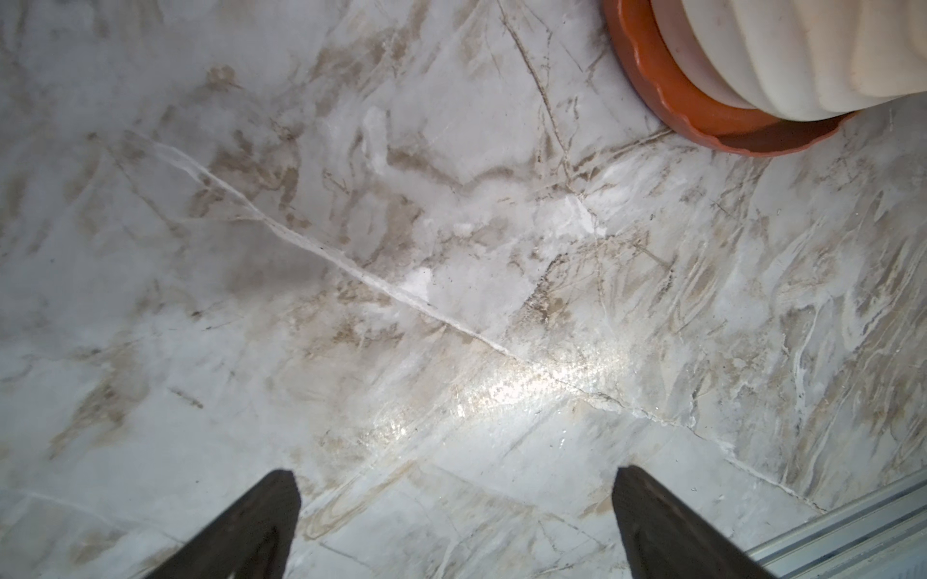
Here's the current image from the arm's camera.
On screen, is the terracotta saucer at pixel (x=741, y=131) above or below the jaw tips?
above
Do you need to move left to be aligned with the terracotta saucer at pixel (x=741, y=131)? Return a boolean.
false
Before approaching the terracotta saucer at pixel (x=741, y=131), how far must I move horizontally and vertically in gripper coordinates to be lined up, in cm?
right: 17.2 centimeters and up: 8.5 centimeters
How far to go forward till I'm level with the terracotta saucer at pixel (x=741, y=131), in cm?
15.6 centimeters
